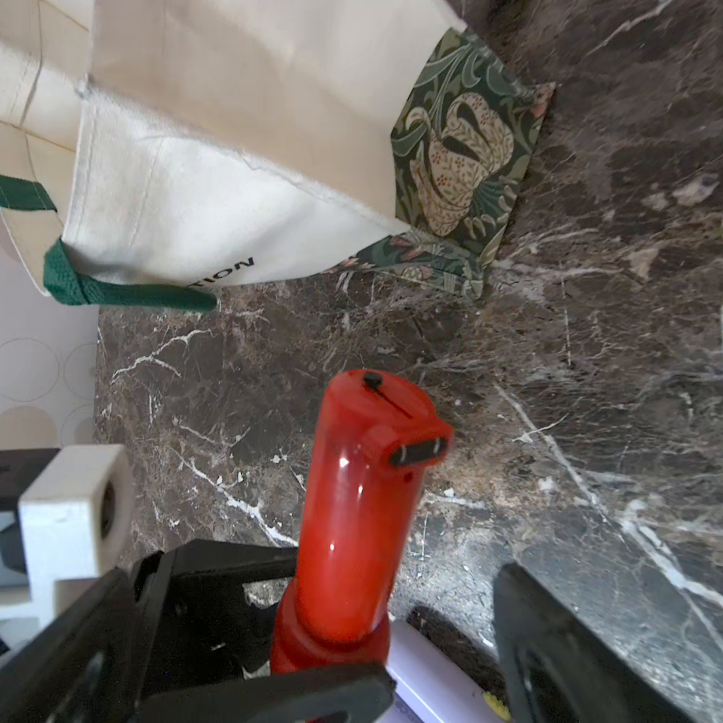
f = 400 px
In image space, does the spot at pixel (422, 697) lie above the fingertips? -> No.
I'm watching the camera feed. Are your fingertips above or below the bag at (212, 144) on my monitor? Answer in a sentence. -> In the photo, the fingertips are below the bag at (212, 144).
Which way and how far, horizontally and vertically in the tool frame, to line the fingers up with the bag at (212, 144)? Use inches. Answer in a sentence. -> In the tool frame, pointing the fingers straight at the bag at (212, 144) calls for a shift of 1.5 in to the left and 3.4 in up.
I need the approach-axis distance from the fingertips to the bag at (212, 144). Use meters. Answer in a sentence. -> Projected onto the approach axis, the distance from the fingertips to the bag at (212, 144) comes to 0.098 m.
